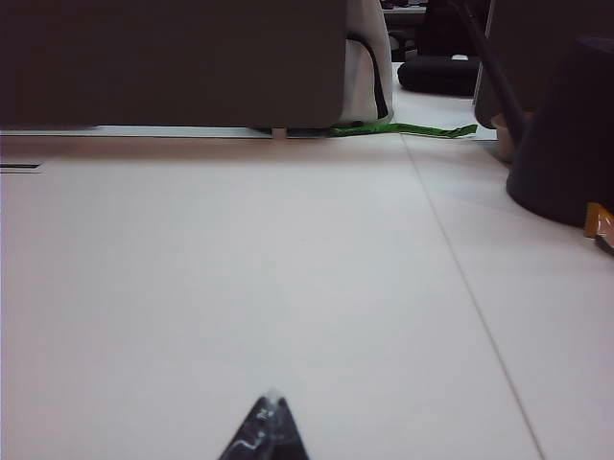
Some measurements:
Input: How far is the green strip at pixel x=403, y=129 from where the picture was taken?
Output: Roughly 748 mm from the viewpoint.
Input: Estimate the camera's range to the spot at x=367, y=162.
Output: I'd say 625 mm.
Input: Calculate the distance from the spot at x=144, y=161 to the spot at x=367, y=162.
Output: Around 320 mm, point to point.
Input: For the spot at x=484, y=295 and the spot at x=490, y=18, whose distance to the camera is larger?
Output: Farther: the spot at x=490, y=18
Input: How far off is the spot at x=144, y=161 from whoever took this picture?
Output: Somewhere near 627 mm.
